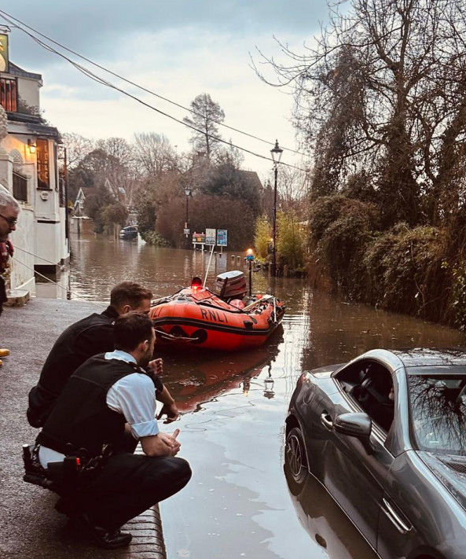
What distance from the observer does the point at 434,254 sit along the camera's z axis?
18.4 metres

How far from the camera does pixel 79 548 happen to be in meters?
3.93

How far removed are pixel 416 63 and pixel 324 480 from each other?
1051cm

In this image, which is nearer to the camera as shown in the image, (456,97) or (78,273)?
(456,97)

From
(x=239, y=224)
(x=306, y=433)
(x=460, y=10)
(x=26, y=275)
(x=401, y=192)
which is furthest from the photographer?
(x=239, y=224)

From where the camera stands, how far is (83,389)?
12.3ft

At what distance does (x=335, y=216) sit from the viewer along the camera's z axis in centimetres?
2664

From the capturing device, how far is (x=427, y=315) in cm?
1905

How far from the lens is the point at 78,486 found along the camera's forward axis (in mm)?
3800

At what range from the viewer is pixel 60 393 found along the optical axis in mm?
4444

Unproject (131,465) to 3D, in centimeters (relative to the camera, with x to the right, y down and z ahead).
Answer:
(-55, 102, 375)

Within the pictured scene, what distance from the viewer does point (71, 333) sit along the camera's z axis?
14.9ft

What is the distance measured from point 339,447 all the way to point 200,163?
66.6 metres

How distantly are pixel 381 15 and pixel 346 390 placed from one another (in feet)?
31.4

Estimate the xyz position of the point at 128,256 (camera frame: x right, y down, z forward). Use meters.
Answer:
(-6.93, -1.48, 46.50)

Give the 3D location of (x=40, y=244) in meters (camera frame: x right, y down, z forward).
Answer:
(-7.49, -1.32, 27.52)

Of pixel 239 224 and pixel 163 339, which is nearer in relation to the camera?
pixel 163 339

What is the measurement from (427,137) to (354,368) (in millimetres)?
13432

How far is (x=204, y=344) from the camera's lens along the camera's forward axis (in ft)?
41.9

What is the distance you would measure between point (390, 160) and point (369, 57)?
44.5 feet

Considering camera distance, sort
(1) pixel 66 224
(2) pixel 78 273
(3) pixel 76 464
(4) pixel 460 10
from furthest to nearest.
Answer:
(1) pixel 66 224, (2) pixel 78 273, (4) pixel 460 10, (3) pixel 76 464

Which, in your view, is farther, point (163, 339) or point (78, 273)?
point (78, 273)

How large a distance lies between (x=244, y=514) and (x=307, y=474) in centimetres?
68
